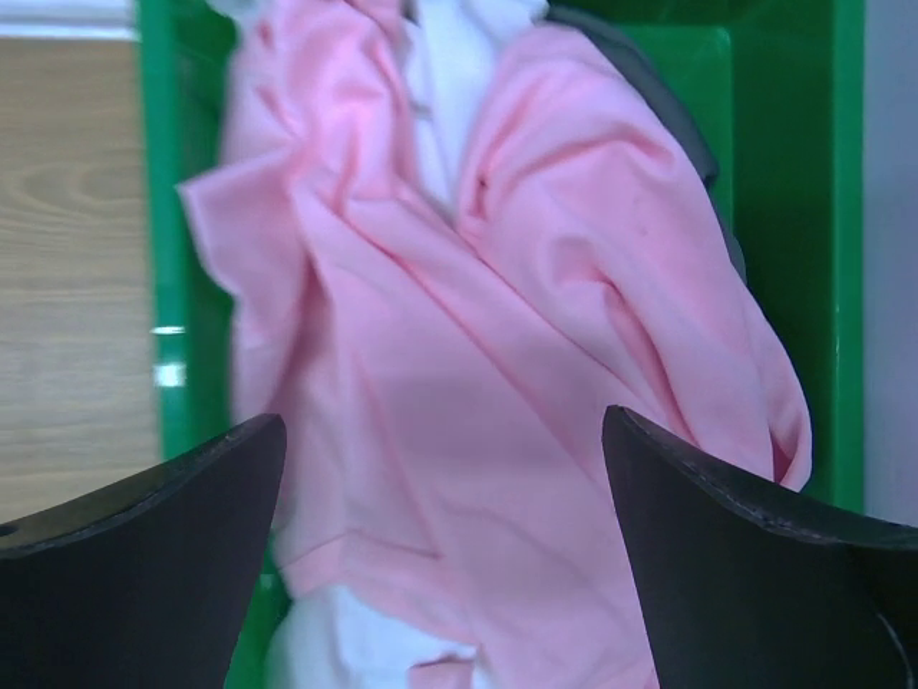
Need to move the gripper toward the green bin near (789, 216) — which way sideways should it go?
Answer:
right
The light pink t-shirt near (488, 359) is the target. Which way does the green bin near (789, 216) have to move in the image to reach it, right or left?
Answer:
left
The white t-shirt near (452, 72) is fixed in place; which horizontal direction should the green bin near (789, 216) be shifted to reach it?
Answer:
left
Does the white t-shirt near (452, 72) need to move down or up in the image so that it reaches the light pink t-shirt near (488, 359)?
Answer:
down
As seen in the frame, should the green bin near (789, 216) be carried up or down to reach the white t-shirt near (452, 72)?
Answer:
up
